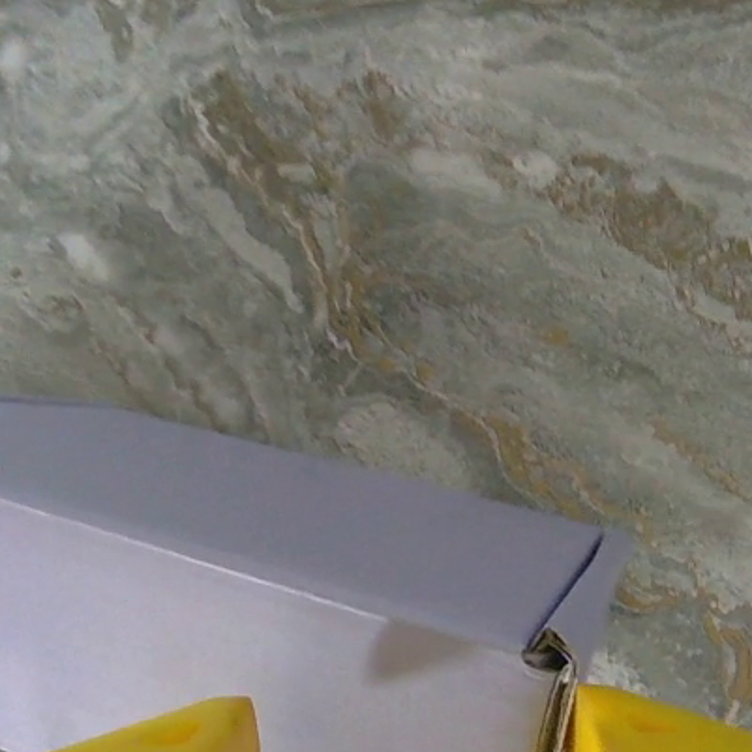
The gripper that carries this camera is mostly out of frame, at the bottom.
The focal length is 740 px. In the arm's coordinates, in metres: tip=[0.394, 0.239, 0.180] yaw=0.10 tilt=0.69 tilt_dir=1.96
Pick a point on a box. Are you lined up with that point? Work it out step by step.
Box: pixel (49, 572)
Going straight down, the gripper lands at: (518, 654)
Error right in the image: about -0.076 m
Error up in the image: about 0.024 m
Image right, in the arm's axes = (cos(yaw), sin(yaw)) = (cos(0.10), sin(0.10)) = (0.995, 0.100)
Image up, in the arm's axes = (-sin(yaw), cos(yaw)) = (-0.100, 0.995)
Move = error right * image right + error up * image up = -0.076 * (0.995, 0.100) + 0.024 * (-0.100, 0.995) = (-0.078, 0.016) m
Goal = tip + move = (0.394, 0.239) + (-0.078, 0.016) = (0.316, 0.255) m
Distance to move = sqrt((-0.078)^2 + 0.016^2) = 0.080 m
Lined up (within 0.02 m)? 0.080 >= 0.02, so no
